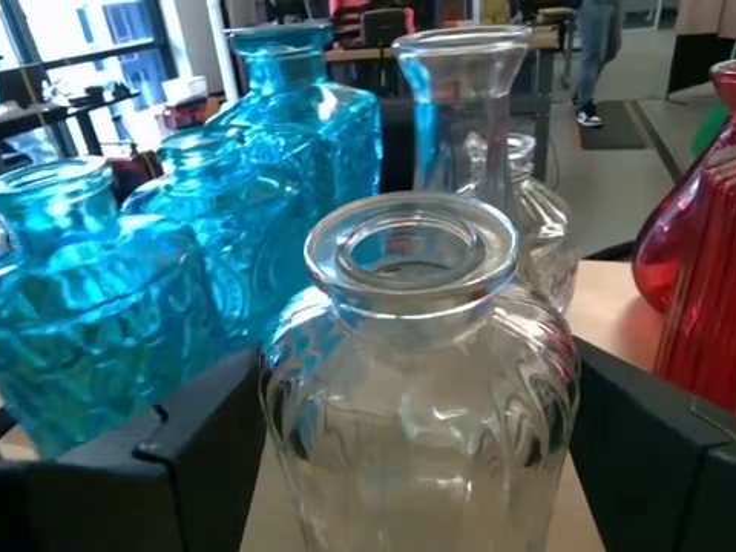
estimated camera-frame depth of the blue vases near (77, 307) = 122 mm
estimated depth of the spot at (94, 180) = 125 mm
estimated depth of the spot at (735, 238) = 134 mm
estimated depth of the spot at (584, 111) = 3912 mm
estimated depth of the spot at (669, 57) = 4498 mm
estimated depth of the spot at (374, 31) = 2672 mm
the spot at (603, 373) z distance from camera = 86 mm
